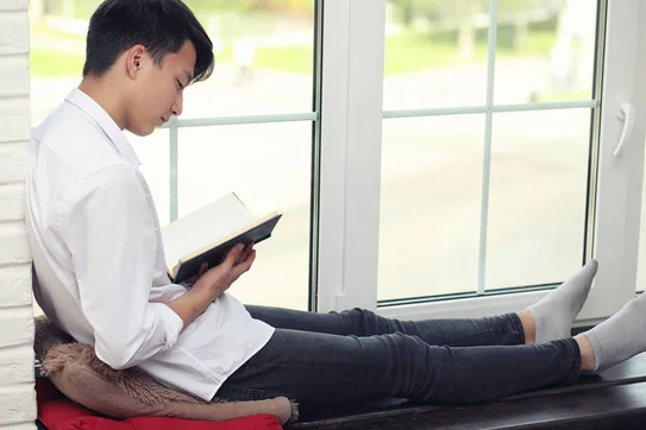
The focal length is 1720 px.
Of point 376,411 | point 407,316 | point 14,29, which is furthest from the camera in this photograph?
point 407,316

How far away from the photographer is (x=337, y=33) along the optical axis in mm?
4091

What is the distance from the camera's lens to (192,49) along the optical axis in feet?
10.6

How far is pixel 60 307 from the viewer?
10.7 ft

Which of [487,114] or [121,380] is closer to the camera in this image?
[121,380]

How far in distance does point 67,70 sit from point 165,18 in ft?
2.44

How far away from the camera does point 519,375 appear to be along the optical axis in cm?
388

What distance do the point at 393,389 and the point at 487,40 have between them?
1122mm

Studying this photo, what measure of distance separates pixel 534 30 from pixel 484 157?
36 cm

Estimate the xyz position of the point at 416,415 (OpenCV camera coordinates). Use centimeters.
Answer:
(20, 44, 375)

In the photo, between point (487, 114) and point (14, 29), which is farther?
point (487, 114)

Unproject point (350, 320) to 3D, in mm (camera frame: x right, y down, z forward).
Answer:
(63, 243, 3963)

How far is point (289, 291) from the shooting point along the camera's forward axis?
436cm

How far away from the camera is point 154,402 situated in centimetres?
328

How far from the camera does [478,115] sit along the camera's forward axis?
4.46 m

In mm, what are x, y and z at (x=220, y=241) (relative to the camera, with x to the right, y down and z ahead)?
(-194, 51, 3264)

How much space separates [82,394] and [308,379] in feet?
1.69

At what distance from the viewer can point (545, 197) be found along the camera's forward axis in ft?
15.4

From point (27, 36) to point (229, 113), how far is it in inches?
40.8

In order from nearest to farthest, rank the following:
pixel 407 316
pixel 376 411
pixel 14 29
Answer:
pixel 14 29
pixel 376 411
pixel 407 316

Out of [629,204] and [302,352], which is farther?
[629,204]

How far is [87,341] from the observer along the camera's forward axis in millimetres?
3285

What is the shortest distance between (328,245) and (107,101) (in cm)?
120
